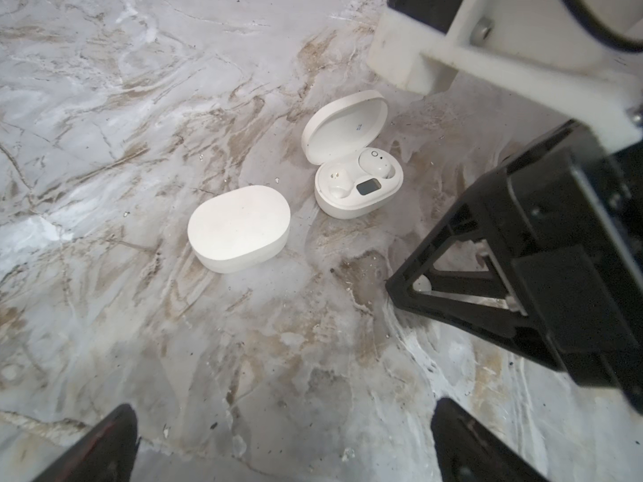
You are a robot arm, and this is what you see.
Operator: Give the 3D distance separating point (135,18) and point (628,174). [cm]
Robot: Roughly 37.7 cm in a straight line.
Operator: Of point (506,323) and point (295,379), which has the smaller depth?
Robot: Point (506,323), it seems.
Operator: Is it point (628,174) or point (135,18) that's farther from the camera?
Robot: That's point (135,18).
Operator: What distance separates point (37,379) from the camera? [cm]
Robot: Estimated at 13.4 cm.
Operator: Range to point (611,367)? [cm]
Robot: The camera is 8.3 cm from point (611,367).
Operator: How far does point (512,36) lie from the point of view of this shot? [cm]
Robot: The camera is 10.4 cm from point (512,36).
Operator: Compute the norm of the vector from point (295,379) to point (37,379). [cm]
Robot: My estimate is 13.4 cm.
